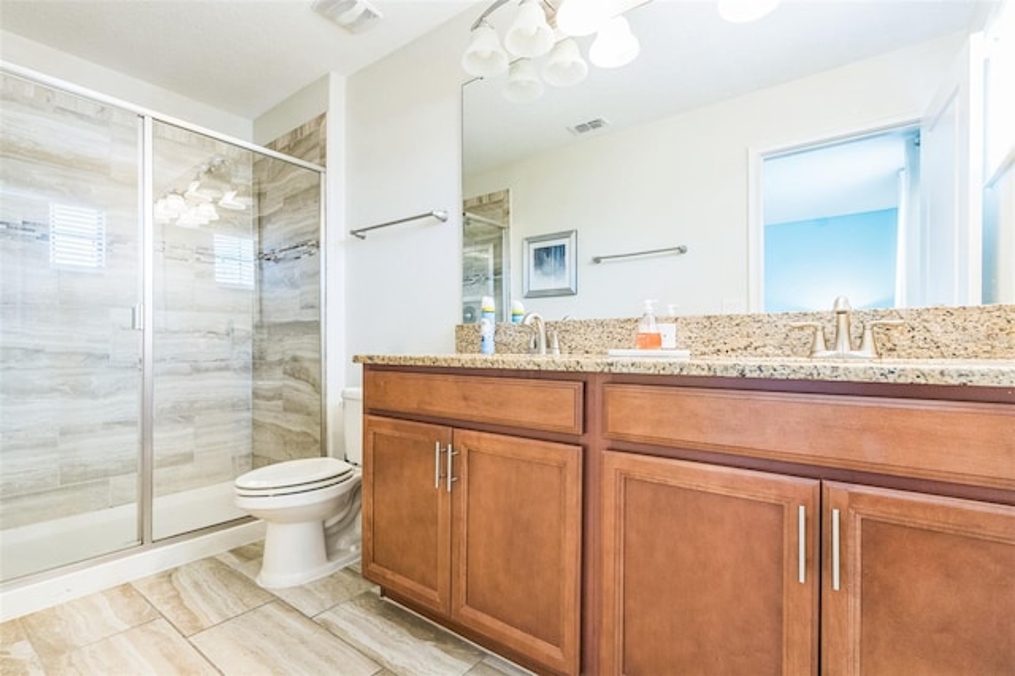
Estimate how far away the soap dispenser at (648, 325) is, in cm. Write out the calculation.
Opposite edges: (648, 299), (648, 350)
Actual span ≈ 15.8 cm
Span in pixels = 350 - 299 = 51 px
Focal length ≈ 470 px
Depth = focal length · actual span / span in pixels = 470 · 15.8 / 51 = 145.6 cm
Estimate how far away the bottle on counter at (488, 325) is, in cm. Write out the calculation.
Opposite edges: (487, 296), (487, 355)
Actual span ≈ 23.1 cm
Span in pixels = 355 - 296 = 59 px
Depth = focal length · actual span / span in pixels = 470 · 23.1 / 59 = 184.0 cm
